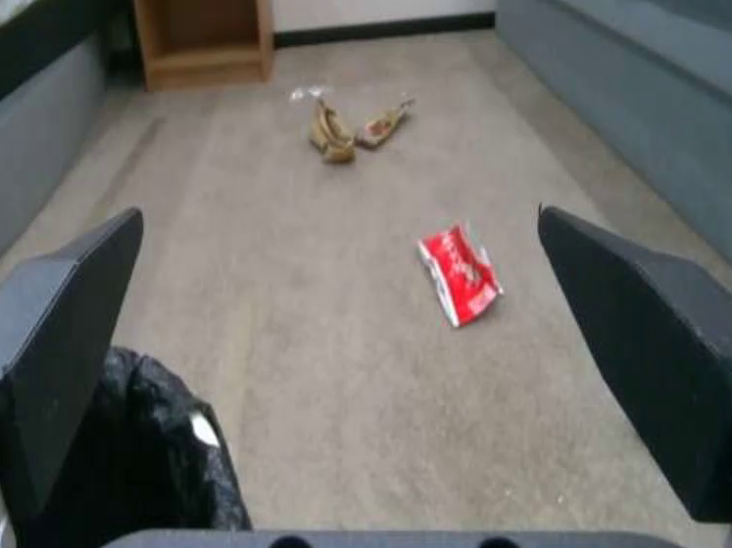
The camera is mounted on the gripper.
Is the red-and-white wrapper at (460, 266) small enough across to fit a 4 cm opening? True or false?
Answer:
False.
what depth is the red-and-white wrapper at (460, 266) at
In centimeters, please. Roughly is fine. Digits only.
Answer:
73
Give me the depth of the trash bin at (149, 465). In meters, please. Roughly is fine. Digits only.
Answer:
0.25
